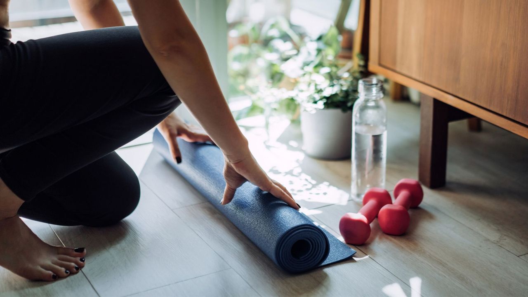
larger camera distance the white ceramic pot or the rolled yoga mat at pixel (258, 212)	The white ceramic pot.
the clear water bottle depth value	197 cm.
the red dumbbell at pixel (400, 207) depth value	179 cm.
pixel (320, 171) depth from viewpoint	211 cm.
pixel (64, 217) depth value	180 cm.
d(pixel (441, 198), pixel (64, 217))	81 cm.
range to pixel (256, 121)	245 cm.
